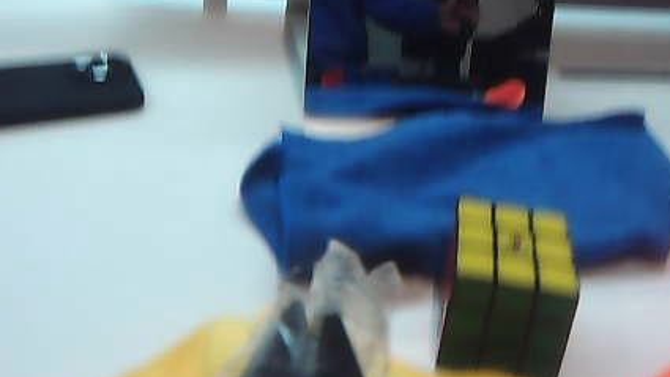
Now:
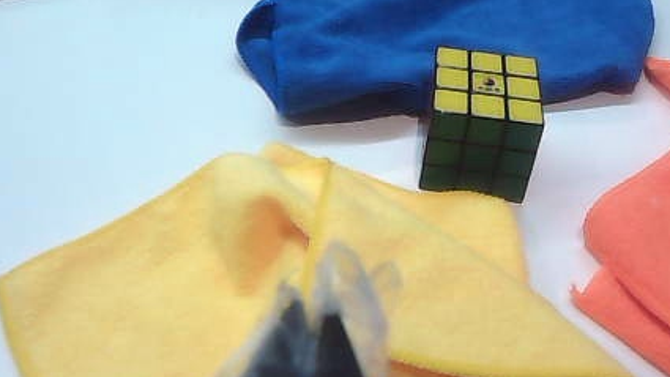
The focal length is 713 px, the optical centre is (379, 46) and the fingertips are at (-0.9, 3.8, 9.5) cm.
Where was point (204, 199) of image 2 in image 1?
[193, 374]
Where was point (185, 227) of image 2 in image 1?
out of view
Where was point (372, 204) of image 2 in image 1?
out of view
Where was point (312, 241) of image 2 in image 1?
out of view
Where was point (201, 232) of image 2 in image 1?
out of view
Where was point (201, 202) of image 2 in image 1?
out of view
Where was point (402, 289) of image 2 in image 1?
out of view
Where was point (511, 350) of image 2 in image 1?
out of view
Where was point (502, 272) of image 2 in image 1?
out of view
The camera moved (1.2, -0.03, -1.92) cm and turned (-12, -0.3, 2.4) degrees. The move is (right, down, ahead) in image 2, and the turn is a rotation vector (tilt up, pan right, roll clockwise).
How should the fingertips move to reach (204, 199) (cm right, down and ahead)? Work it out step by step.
Match in image 1: (193, 374)
Lens distortion: small
Without the rotation = (193, 374) rotated by (12, 0.3, -2.4) degrees = (220, 213)
Disparity in x = 220 - 204 = 16 px
Pixels from centre = 220 - 379 = -159 px
Depth = (focal length * move right - pixels from centre * move ahead) / disparity = (713 * 1.2 - (-159) * (-1.92)) / 16 = (855.6 - 305.28) / 16 = 550.32 / 16 = 34.4 cm
Right of the camera = (x - centre x) * depth / focal length = (204 - 379) * 34.4 / 713 = -8.4 cm
Down from the camera = (y - centre y) * depth / focal length = (199 - 46) * 34.4 / 713 = 7.4 cm
From the fingertips = (right, down, depth) - fingertips = (-8.4, 7.4, 34.4) - (-0.9, 3.8, 9.5) = (-7.5, 3.6, 24.9) cm
Would closing now pinch that exact spot? no
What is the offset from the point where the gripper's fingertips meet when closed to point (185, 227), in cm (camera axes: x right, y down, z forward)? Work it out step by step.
Match in image 1: out of view, so can't triangulate
Depth ~ 34.0 cm
Right of the camera = (x - centre x) * depth / focal length = (185 - 379) * 34.0 / 713 = -9.3 cm
Down from the camera = (y - centre y) * depth / focal length = (227 - 46) * 34.0 / 713 = 8.6 cm
From the fingertips = (right, down, depth) - fingertips = (-9.3, 8.6, 34.0) - (-0.9, 3.8, 9.5) = (-8.4, 4.8, 24.5) cm
Would closing now pinch that exact spot? no
